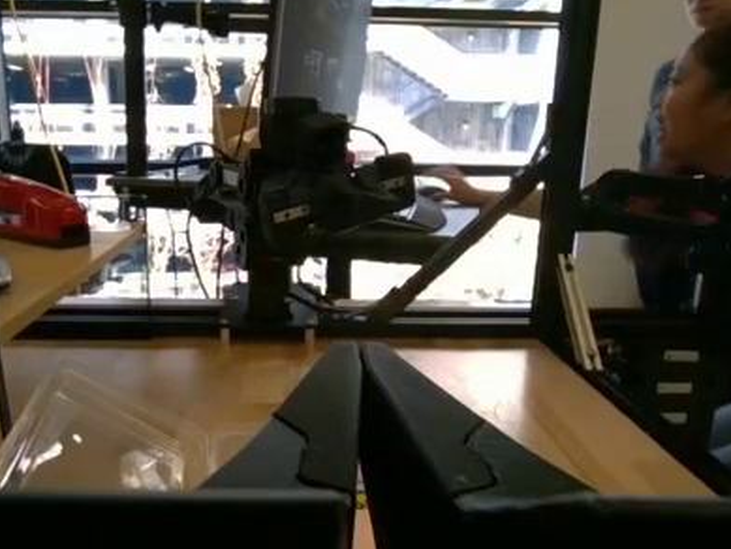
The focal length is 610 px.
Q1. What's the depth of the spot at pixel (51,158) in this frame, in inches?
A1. 105.5 inches

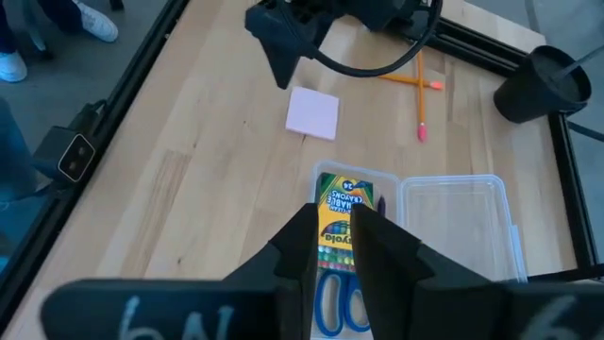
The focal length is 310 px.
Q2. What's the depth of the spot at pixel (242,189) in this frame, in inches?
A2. 15.6 inches

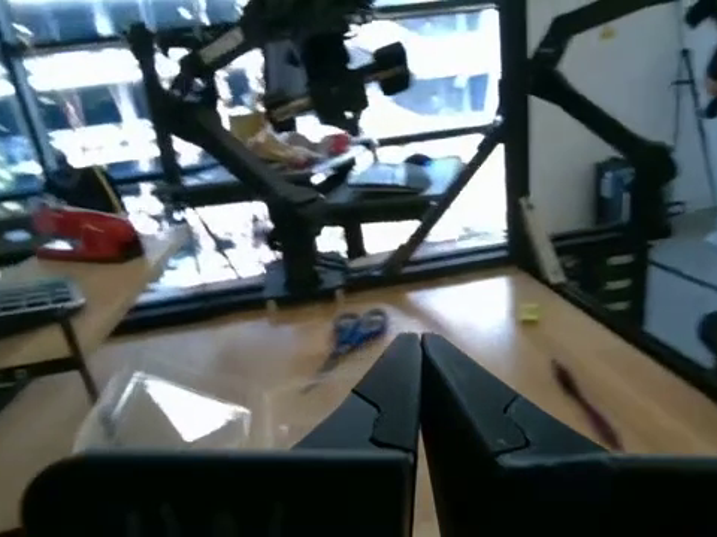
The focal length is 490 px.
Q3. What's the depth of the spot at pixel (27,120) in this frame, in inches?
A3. 127.8 inches

